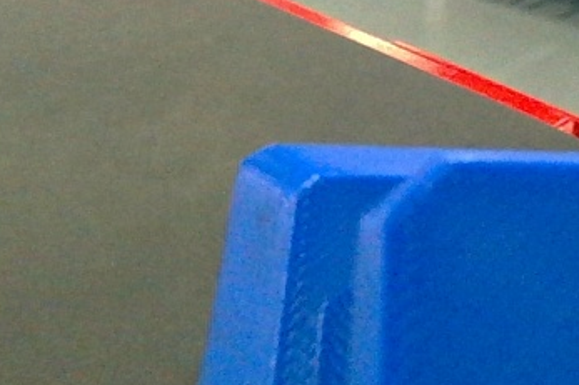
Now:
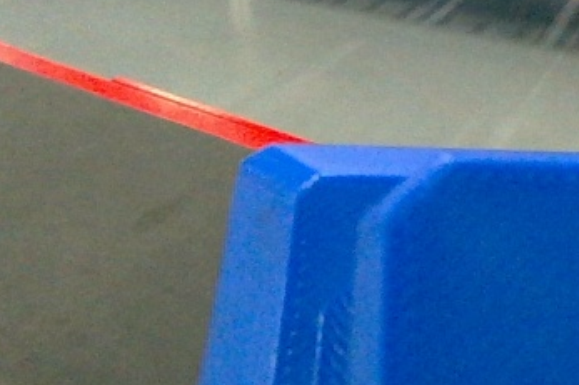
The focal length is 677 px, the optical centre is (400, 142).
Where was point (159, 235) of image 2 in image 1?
hidden
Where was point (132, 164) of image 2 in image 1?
[432, 119]
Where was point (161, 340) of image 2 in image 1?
hidden
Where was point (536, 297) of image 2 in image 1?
on the gripper
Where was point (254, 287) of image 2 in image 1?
on the gripper
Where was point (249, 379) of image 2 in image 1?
on the gripper
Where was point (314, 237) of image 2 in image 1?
on the gripper
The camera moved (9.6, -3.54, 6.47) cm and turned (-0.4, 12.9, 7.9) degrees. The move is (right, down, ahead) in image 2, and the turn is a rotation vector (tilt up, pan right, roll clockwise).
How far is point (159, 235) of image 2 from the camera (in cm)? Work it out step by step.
Match in image 1: hidden, so can't triangulate
Estimated depth: about 43.9 cm
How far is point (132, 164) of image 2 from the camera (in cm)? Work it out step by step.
Match in image 1: (432, 119)
Lens distortion: small
With the camera's turn undone = (432, 119) rotated by (0.4, -12.9, -7.9) degrees = (275, 120)
Shift in x = 275 - 132 = 143 px
Pixels from centre = 275 - 400 = -125 px
Depth = (focal length * move right - pixels from centre * move ahead) / shift = (677 * 9.6 - (-125) * 6.47) / 143 = (6499.2 - (-808.75)) / 143 = 7307.95 / 143 = 51.1 cm
